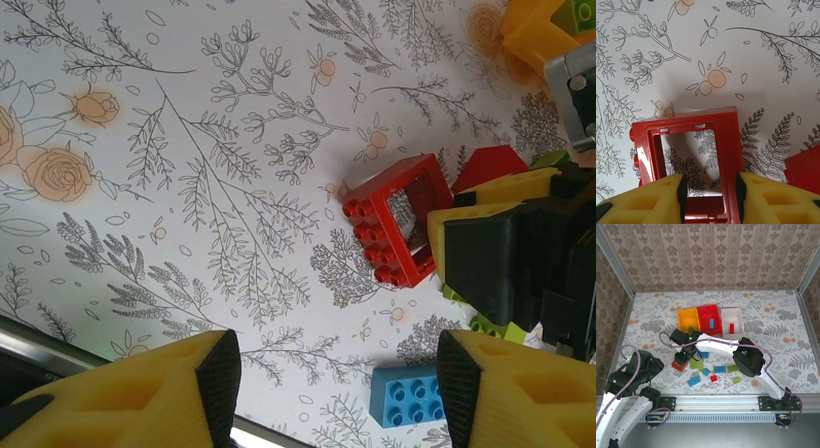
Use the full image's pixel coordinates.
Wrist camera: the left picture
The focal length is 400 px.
Operator: Tell me which way, left or right, the TCP should go for the blue brick at x=411, y=398.
Robot: right
Operator: How far ahead along the tool axis is the blue brick at x=411, y=398 from the TCP? (Unit: cm)
Robot: approx. 11.2 cm
Operator: Based on the wrist camera, what up or down move of the end effector aligns it with the blue brick at x=411, y=398? (Unit: cm)
Robot: down: 16.1 cm
